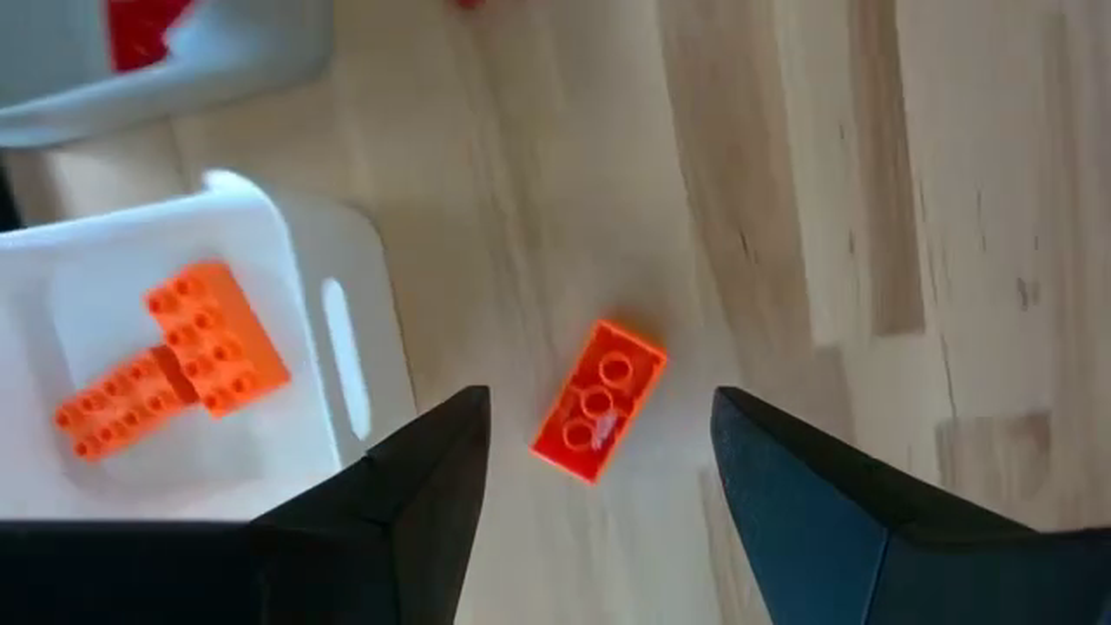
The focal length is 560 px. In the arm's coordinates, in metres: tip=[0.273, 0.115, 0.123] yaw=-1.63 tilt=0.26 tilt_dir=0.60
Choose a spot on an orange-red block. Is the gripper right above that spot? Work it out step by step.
Orange-red block: at (622, 363)
Where the gripper would land: (636, 318)
Error right in the picture ~ -0.005 m
Error up in the picture ~ -0.016 m
Picture right, in the arm's axes = (cos(yaw), sin(yaw)) = (cos(-1.63), sin(-1.63)) = (-0.059, -0.998)
Picture up, in the arm's axes = (-sin(yaw), cos(yaw)) = (0.998, -0.059)
Move = error right * picture right + error up * picture up = -0.005 * (-0.059, -0.998) + (-0.016) * (0.998, -0.059) = (-0.016, 0.006) m
Goal = tip + move = (0.273, 0.115) + (-0.016, 0.006) = (0.257, 0.121) m
Length of the move = sqrt((-0.016)**2 + 0.006**2) = 0.017 m
Lined up (within 0.02 m)? 0.017 < 0.02, so yes
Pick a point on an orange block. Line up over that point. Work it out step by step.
Orange block: at (214, 332)
Where the gripper would land: (636, 318)
Error right in the picture ~ -0.180 m
Error up in the picture ~ -0.006 m
Picture right, in the arm's axes = (cos(yaw), sin(yaw)) = (cos(-1.63), sin(-1.63)) = (-0.059, -0.998)
Picture up, in the arm's axes = (-sin(yaw), cos(yaw)) = (0.998, -0.059)
Move = error right * picture right + error up * picture up = -0.180 * (-0.059, -0.998) + (-0.006) * (0.998, -0.059) = (0.005, 0.180) m
Goal = tip + move = (0.273, 0.115) + (0.005, 0.180) = (0.278, 0.295) m
Length of the move = sqrt(0.005**2 + 0.180**2) = 0.180 m
Lined up before the move (within 0.02 m)? 0.180 >= 0.02, so no
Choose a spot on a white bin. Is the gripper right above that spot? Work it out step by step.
White bin: at (214, 469)
Where the gripper would land: (636, 318)
Error right in the picture ~ -0.207 m
Error up in the picture ~ -0.078 m
Picture right, in the arm's axes = (cos(yaw), sin(yaw)) = (cos(-1.63), sin(-1.63)) = (-0.059, -0.998)
Picture up, in the arm's axes = (-sin(yaw), cos(yaw)) = (0.998, -0.059)
Move = error right * picture right + error up * picture up = -0.207 * (-0.059, -0.998) + (-0.078) * (0.998, -0.059) = (-0.066, 0.211) m
Goal = tip + move = (0.273, 0.115) + (-0.066, 0.211) = (0.207, 0.326) m
Length of the move = sqrt((-0.066)**2 + 0.211**2) = 0.221 m
Lined up (within 0.02 m)? 0.221 >= 0.02, so no
